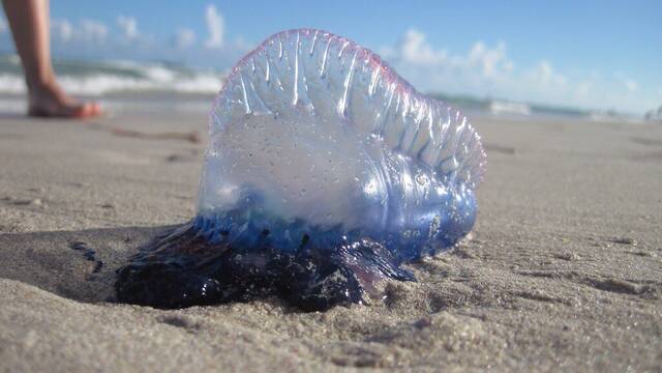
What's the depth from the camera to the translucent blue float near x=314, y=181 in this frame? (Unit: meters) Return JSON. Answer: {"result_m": 0.393}
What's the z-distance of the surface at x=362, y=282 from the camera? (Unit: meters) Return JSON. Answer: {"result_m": 0.385}
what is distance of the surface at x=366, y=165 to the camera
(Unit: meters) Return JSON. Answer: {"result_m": 0.400}
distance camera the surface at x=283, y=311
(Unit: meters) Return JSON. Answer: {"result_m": 0.373}
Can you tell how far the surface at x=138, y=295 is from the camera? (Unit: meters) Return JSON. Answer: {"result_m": 0.374}
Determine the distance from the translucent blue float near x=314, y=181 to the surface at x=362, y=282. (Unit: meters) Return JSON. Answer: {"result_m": 0.045}
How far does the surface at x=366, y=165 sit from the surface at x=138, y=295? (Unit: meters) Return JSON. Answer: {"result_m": 0.107}
